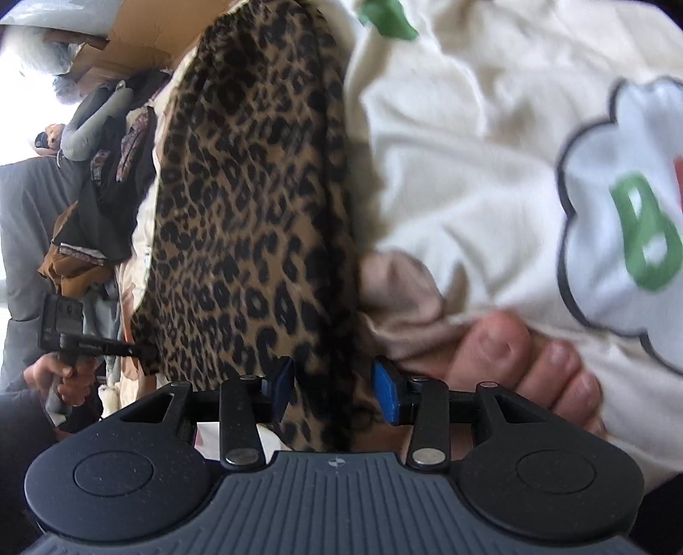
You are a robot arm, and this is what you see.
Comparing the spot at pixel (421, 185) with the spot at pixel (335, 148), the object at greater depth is the spot at pixel (335, 148).
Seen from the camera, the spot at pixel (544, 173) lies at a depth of four inches.
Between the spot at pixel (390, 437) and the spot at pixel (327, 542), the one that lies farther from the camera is the spot at pixel (390, 437).
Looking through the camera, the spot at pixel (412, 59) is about five inches away.
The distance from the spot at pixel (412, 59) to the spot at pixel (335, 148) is three inches.
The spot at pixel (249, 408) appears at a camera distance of three inches.
